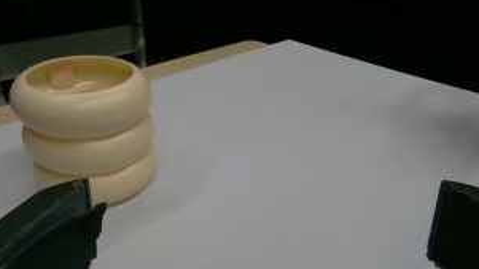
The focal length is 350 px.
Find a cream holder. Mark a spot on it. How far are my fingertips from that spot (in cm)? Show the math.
Where the fingertips would meet: at (260, 191), depth ≈ 11.4 cm
Cream holder: at (80, 94), depth ≈ 23.7 cm
Forward = object depth − fingertip depth = 23.7 − 11.4 = 12.3 cm
Right of the fingertips ≈ -11.3 cm
Down from the fingertips ≈ -5.9 cm
Straight-line distance = √(forward² + right² + down²) = √(12.3² + (-11.3)² + (-5.9)²) = 17.7 cm
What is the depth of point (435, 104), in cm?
51.2
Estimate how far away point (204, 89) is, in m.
0.498
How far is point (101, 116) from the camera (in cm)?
24.0
